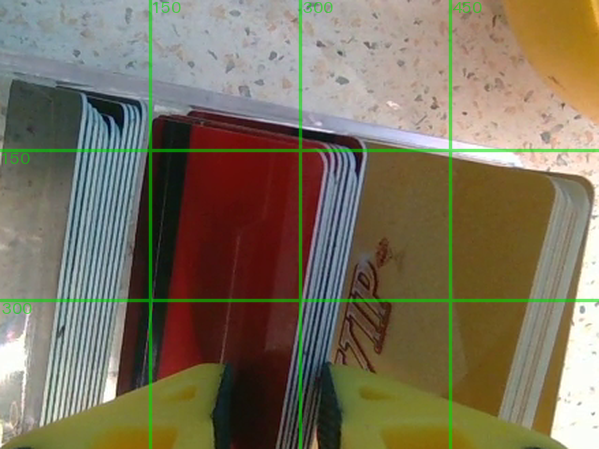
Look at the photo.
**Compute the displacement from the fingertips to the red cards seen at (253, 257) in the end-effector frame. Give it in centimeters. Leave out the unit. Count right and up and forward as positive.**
(-0.4, +2.4, +0.7)

